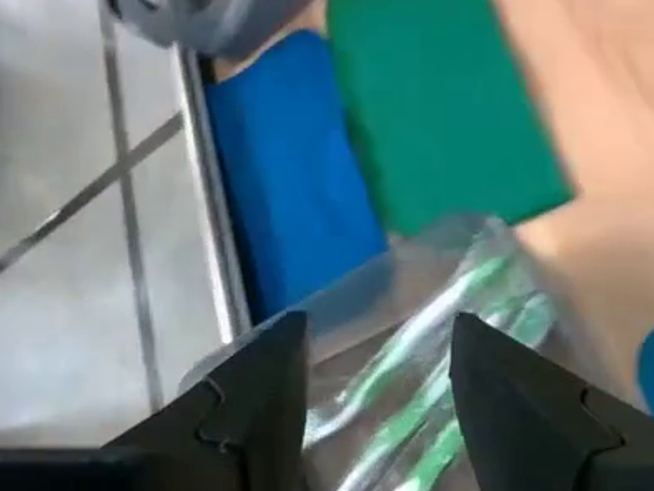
**Question:** So how far away from us is the spot at pixel (516, 200) in this picture?
(a) 0.264 m
(b) 0.779 m
(c) 0.543 m
(d) 0.379 m
**Answer:** (a) 0.264 m

**Question:** So how far away from us is the spot at pixel (0, 114) in this picture?
(a) 1.714 m
(b) 0.995 m
(c) 2.953 m
**Answer:** (c) 2.953 m

**Question:** So how far away from us is the spot at pixel (338, 158) in this picture?
(a) 0.334 m
(b) 0.742 m
(c) 0.497 m
**Answer:** (a) 0.334 m

**Question:** So how far away from us is the spot at pixel (418, 388) in this picture?
(a) 0.140 m
(b) 0.275 m
**Answer:** (b) 0.275 m

**Question:** So how far away from us is the spot at pixel (541, 481) in this picture?
(a) 0.068 m
(b) 0.098 m
(c) 0.033 m
(d) 0.047 m
**Answer:** (a) 0.068 m

**Question:** So how far away from us is the spot at pixel (142, 105) in this picture?
(a) 2.089 m
(b) 0.597 m
(c) 1.117 m
**Answer:** (a) 2.089 m

**Question:** distance camera the spot at pixel (548, 475)
(a) 0.110 m
(b) 0.067 m
**Answer:** (b) 0.067 m

**Question:** Tell me the distance between the spot at pixel (541, 481) and the spot at pixel (418, 388).
(a) 0.720 m
(b) 0.115 m
(c) 0.390 m
(d) 0.212 m
**Answer:** (d) 0.212 m

